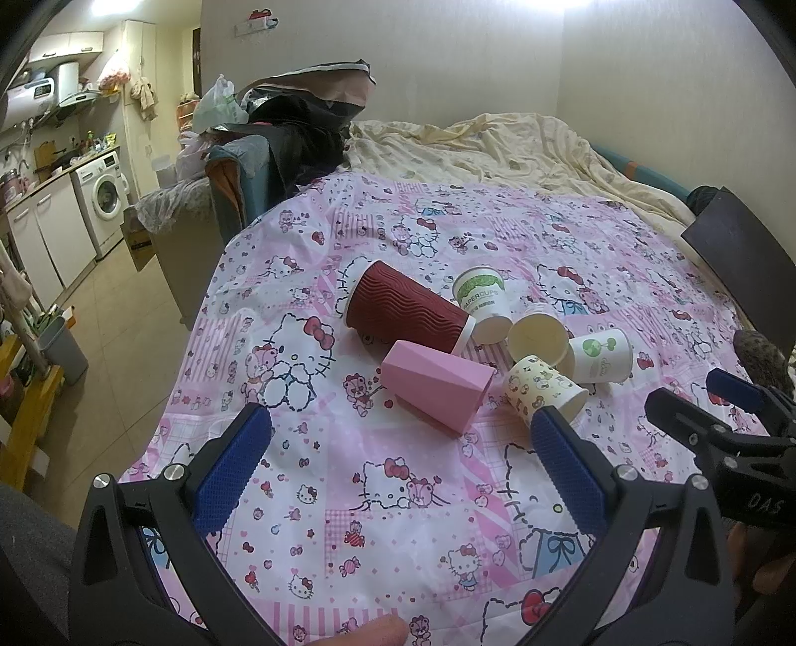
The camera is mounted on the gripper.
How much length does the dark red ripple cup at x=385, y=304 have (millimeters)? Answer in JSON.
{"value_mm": 130}
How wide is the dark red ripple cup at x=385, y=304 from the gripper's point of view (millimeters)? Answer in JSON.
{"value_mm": 68}
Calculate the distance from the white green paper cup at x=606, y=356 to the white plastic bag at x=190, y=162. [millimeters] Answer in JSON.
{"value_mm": 1023}
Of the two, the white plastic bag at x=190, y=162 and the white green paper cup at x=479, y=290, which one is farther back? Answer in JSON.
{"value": "white plastic bag"}
